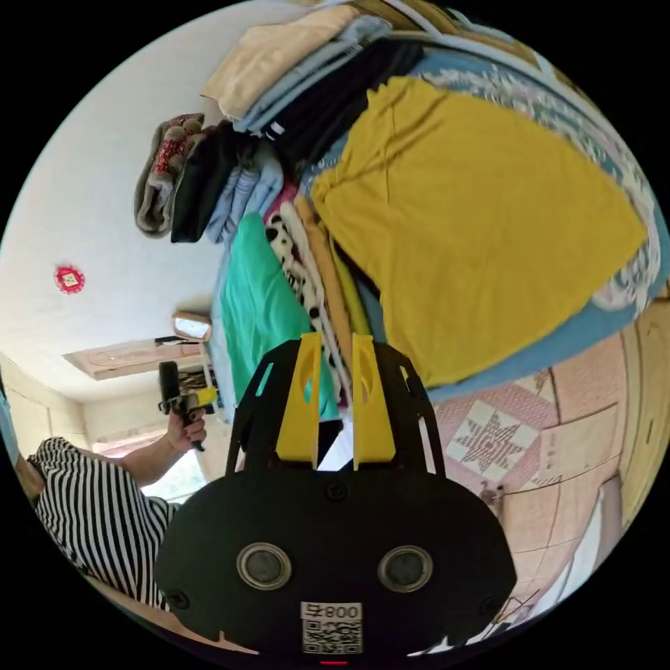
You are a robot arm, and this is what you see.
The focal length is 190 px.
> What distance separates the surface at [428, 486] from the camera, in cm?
4.4 cm or so.
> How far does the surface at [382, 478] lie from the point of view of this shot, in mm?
Maybe 47 mm.
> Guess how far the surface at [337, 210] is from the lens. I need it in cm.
Somewhere near 17.5 cm.
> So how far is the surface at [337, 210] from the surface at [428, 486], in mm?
Around 221 mm.
